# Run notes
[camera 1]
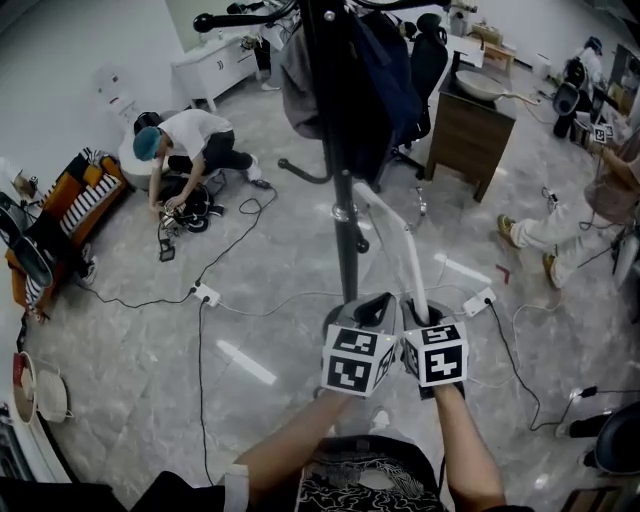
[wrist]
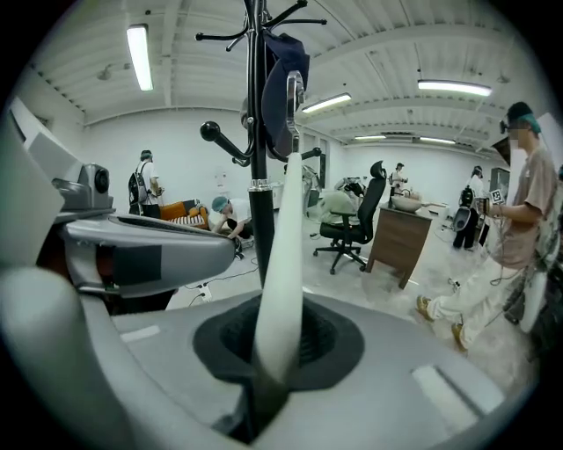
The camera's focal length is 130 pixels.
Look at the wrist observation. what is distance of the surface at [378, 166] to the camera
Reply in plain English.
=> Depth: 1.09 m.
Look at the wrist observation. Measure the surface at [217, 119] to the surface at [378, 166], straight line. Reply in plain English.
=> 3.52 m
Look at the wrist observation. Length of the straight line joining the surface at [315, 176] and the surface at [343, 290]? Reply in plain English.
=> Around 2.55 m, point to point.
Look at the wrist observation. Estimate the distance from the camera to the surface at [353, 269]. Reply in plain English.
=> 1.47 m, roughly.
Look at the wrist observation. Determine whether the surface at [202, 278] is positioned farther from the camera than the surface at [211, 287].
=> No.
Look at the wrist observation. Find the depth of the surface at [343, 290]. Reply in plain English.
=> Its depth is about 1.18 m.
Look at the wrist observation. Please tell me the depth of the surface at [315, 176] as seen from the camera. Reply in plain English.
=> 2.98 m, roughly.
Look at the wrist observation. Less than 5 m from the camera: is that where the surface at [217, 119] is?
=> Yes.
